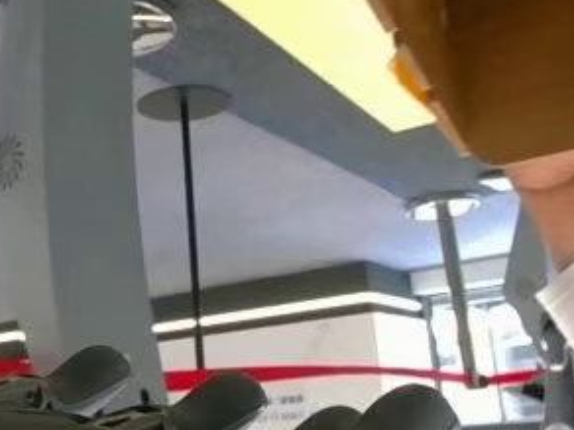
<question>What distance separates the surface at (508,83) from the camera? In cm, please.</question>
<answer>27.7 centimeters</answer>
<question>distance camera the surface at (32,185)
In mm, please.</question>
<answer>1338 millimeters</answer>
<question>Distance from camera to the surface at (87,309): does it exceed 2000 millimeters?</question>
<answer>Nope</answer>
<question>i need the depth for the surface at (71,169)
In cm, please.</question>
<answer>137.5 centimeters</answer>
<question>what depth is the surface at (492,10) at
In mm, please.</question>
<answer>285 millimeters</answer>
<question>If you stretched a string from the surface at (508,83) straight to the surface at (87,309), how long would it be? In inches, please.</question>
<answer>44.1 inches</answer>
